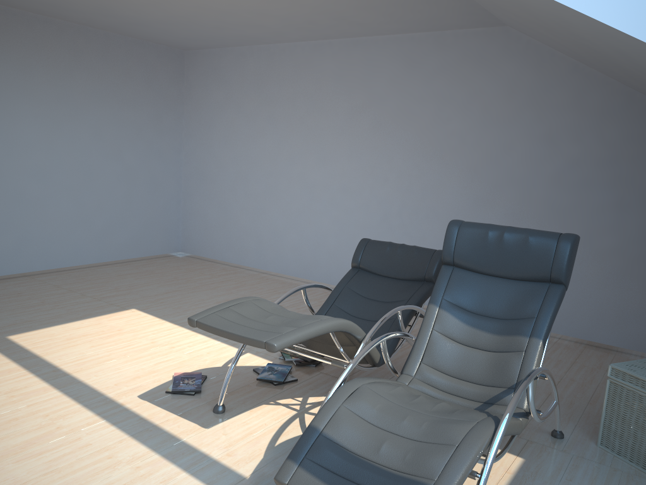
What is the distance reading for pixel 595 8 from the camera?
2.41 m

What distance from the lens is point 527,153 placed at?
5.40 metres

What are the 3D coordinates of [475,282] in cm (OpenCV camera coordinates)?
(89, 24, 328)

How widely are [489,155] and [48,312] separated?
450cm

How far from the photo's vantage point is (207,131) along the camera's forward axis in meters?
7.82

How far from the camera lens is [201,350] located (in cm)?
446

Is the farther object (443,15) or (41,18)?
(41,18)

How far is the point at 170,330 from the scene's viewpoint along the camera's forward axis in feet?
16.1

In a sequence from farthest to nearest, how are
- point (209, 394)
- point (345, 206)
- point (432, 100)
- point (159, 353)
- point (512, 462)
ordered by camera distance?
point (345, 206), point (432, 100), point (159, 353), point (209, 394), point (512, 462)

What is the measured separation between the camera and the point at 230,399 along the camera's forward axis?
362cm

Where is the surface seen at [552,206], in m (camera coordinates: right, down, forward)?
(2.18, -0.34, 5.31)

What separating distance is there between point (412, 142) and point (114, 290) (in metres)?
3.62

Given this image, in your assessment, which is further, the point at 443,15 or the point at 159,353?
the point at 443,15

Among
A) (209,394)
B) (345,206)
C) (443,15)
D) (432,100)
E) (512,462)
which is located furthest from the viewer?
(345,206)

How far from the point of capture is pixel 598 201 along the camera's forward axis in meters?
5.09

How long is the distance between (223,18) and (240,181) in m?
2.29

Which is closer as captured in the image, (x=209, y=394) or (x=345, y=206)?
(x=209, y=394)

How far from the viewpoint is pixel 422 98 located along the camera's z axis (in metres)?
5.96

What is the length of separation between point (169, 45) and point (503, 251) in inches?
238

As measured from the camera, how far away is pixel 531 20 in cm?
381

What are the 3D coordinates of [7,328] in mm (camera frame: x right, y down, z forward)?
(-2643, 717, 4693)

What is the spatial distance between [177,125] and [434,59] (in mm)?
3898

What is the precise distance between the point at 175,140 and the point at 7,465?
5878mm
